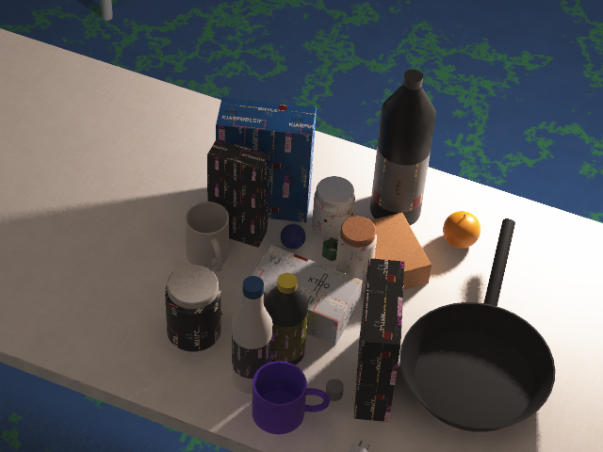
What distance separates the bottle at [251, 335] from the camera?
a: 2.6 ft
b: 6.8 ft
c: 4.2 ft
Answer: b: 6.8 ft
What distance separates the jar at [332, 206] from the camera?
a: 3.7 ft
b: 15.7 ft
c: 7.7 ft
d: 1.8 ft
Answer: c: 7.7 ft
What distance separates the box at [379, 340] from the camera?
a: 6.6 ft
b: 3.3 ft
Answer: a: 6.6 ft
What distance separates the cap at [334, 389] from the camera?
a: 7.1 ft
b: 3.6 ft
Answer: a: 7.1 ft
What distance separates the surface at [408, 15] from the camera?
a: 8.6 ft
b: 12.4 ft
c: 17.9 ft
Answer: b: 12.4 ft
